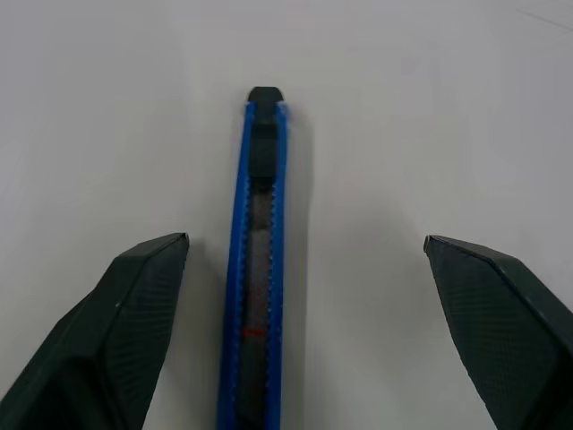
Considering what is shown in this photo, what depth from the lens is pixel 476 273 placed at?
2.97 inches

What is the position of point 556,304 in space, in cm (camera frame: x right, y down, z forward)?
(4.8, 1.6, 6.1)

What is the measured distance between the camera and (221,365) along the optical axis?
0.320 ft

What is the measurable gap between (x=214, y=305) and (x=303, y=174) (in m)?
0.056

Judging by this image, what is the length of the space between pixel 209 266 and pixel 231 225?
0.049 ft

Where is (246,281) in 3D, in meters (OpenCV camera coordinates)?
(-0.011, 0.020, 0.105)

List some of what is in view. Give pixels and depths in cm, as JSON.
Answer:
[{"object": "blue cutter", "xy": [258, 269], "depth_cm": 10.6}]

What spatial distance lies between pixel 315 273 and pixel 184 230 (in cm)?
4.6

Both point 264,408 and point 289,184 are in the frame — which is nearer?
point 264,408

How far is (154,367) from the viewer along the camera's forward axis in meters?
0.075

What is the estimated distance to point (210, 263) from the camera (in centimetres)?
11.3

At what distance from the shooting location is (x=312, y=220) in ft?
0.398

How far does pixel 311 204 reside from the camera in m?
0.124

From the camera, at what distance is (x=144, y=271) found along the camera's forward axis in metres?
0.071

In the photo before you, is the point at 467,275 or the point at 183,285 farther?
the point at 183,285

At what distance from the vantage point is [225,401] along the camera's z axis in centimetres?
9.3

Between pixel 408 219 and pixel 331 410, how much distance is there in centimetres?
6.6

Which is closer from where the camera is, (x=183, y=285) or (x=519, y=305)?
(x=519, y=305)
